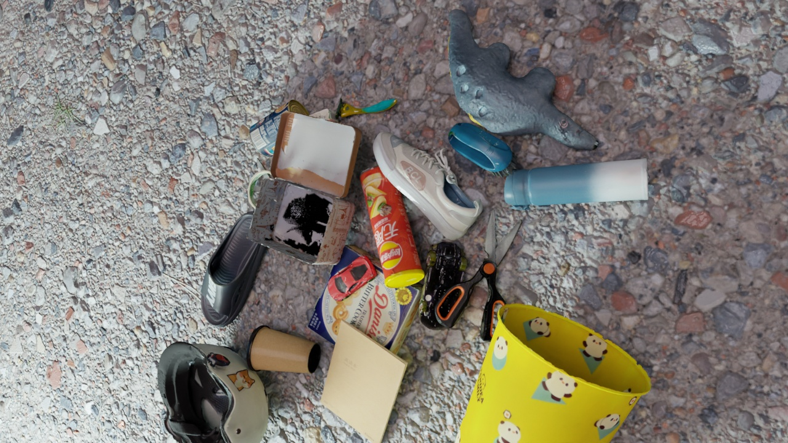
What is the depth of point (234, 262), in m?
1.147
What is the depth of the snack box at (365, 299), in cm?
106.6
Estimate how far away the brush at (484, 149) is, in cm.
94.6
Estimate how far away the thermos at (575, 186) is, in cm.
90.3
